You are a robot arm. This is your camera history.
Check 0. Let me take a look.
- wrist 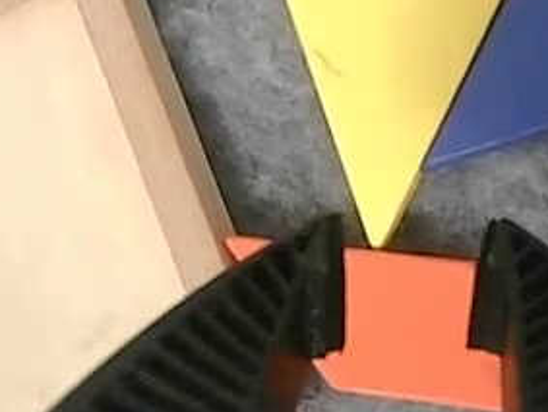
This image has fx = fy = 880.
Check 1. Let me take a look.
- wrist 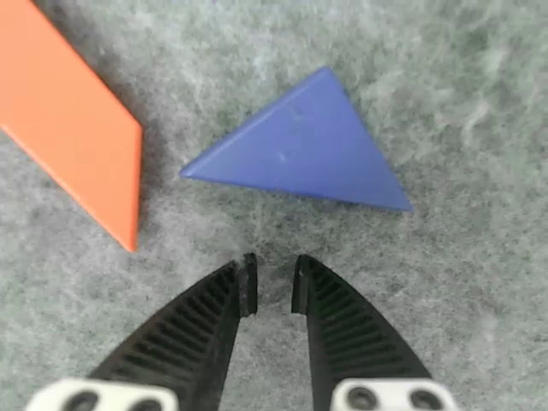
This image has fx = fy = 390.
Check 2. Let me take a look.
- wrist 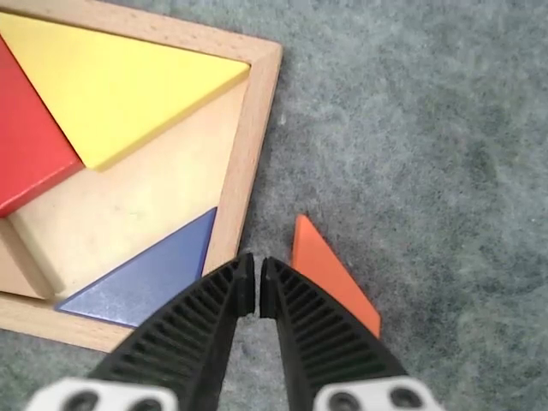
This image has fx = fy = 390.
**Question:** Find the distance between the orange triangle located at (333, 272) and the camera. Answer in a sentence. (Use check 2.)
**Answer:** From the look of it, the orange triangle located at (333, 272) is 14.1cm from the camera.

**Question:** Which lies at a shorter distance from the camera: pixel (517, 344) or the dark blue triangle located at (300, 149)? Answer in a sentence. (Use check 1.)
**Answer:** Of the dark blue triangle located at (300, 149) and pixel (517, 344), the one nearer the lens is the dark blue triangle located at (300, 149).

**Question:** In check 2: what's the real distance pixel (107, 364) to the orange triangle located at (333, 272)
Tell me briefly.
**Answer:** Straight-line distance, pixel (107, 364) to the orange triangle located at (333, 272): 8.2cm.

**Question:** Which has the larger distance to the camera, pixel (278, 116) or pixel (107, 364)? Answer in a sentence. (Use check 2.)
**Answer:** Of the two, pixel (278, 116) and pixel (107, 364), the farther is pixel (278, 116).

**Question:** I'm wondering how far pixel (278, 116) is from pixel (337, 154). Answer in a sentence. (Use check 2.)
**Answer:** Pixel (337, 154) and pixel (278, 116) are 2.7cm apart.

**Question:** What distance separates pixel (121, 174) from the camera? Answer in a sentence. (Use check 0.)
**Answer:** Pixel (121, 174) sits 18.3cm from the camera.

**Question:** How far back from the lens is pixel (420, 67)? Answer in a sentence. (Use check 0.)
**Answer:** The estimated depth of pixel (420, 67) from the camera is 15.3cm.

